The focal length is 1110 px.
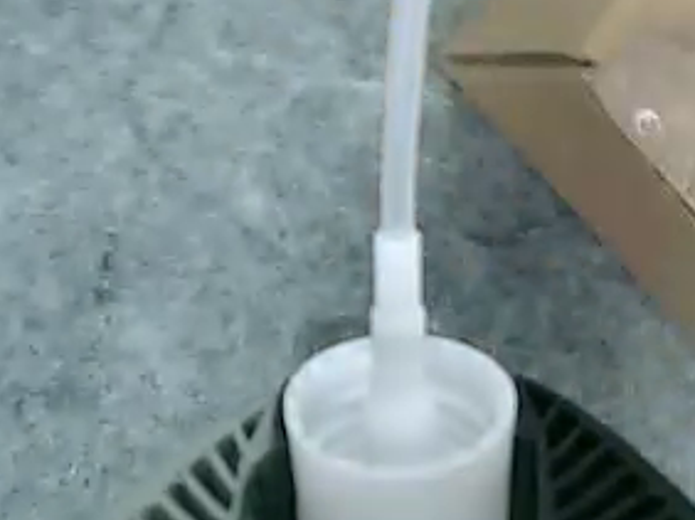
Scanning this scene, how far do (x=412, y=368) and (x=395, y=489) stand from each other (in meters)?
0.01

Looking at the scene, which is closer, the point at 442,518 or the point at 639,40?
the point at 442,518

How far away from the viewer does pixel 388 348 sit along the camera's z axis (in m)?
0.12

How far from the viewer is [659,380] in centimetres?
22.8

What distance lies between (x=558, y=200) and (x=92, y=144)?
87mm

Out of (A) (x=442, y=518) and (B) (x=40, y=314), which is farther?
(B) (x=40, y=314)

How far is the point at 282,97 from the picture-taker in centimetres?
20.2

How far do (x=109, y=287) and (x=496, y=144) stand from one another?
76 mm

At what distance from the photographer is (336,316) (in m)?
0.21

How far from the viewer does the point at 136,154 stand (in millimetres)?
197

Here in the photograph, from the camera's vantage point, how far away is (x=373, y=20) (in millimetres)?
204

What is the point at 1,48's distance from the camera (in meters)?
0.19

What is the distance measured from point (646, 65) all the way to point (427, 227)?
0.05 metres

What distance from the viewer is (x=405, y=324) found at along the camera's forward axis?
4.70 inches

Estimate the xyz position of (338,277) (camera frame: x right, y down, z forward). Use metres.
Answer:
(-0.002, 0.003, 0.208)

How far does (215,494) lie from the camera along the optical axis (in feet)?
0.37

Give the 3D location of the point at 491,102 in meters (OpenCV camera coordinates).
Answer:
(0.026, -0.029, 0.203)

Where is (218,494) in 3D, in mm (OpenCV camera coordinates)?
(-13, 24, 113)

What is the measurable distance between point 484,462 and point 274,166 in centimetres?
10.0

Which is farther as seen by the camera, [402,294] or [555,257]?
[555,257]

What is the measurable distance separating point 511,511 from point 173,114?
0.10 meters
